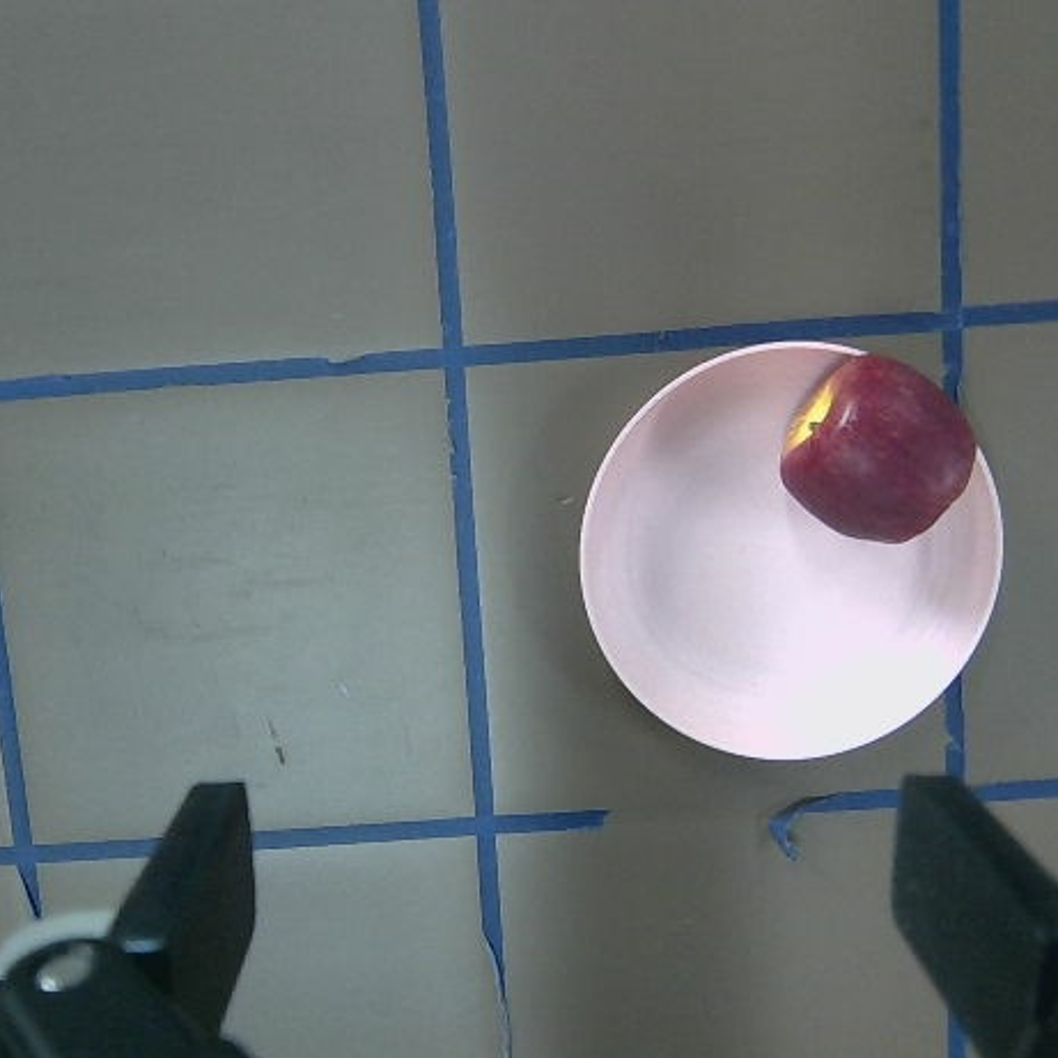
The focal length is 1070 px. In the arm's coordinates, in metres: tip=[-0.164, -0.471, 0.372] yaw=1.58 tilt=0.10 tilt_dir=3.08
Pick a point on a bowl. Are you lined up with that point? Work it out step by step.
Bowl: at (779, 636)
Where the gripper would land: (529, 546)
Gap right in the picture ≈ 0.122 m
Gap up in the picture ≈ -0.045 m
Picture right, in the arm's axes = (cos(yaw), sin(yaw)) = (cos(1.58), sin(1.58)) = (-0.009, 1.000)
Picture up, in the arm's axes = (-sin(yaw), cos(yaw)) = (-1.000, -0.009)
Move = gap right * picture right + gap up * picture up = 0.122 * (-0.009, 1.000) + (-0.045) * (-1.000, -0.009) = (0.044, 0.122) m
New position = tip + move = (-0.164, -0.471) + (0.044, 0.122) = (-0.120, -0.349) m
Distance to move = sqrt(0.044^2 + 0.122^2) = 0.130 m
Lined up (within 0.02 m)? 0.130 >= 0.02, so no
